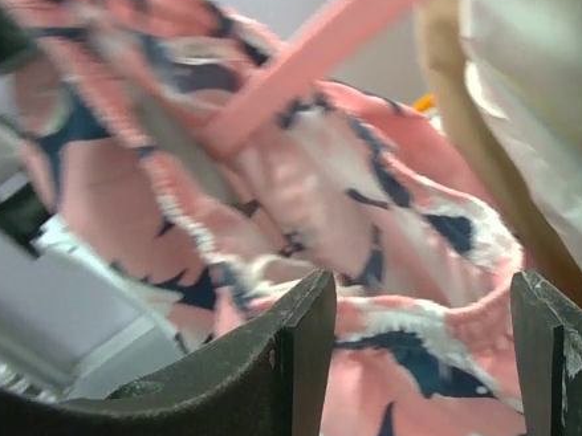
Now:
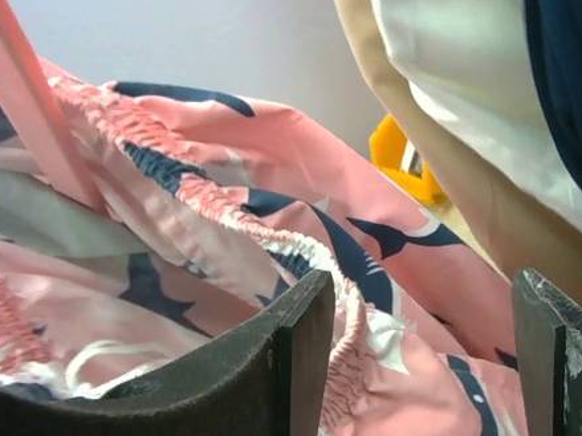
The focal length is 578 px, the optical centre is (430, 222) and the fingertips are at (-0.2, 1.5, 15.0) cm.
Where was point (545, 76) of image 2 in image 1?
out of view
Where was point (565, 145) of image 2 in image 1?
out of view
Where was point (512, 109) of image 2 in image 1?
[558, 126]
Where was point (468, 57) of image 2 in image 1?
[535, 58]
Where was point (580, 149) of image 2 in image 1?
out of view
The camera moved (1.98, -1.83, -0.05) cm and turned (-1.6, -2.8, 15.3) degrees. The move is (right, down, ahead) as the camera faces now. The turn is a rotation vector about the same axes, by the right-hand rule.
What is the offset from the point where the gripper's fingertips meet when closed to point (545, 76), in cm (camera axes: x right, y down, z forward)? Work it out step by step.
Match in image 1: out of view, so can't triangulate
Depth by eye ≈ 20.0 cm
Right of the camera = (x - centre x) · depth / focal length = (545 - 430) · 20.0 / 578 = 4.0 cm
Down from the camera = (y - centre y) · depth / focal length = (76 - 222) · 20.0 / 578 = -5.1 cm
Offset = (right, down, depth) - fingertips = (4.0, -5.1, 20.0) - (-0.2, 1.5, 15.0) = (4.2, -6.6, 5.0) cm
Between the fingers? no
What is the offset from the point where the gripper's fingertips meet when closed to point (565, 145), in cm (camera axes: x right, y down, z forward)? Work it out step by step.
Match in image 1: out of view, so can't triangulate
Depth by eye ≈ 21.9 cm
Right of the camera = (x - centre x) · depth / focal length = (565 - 430) · 21.9 / 578 = 5.1 cm
Down from the camera = (y - centre y) · depth / focal length = (145 - 222) · 21.9 / 578 = -2.9 cm
Offset = (right, down, depth) - fingertips = (5.1, -2.9, 21.9) - (-0.2, 1.5, 15.0) = (5.3, -4.4, 6.9) cm
Between the fingers? no
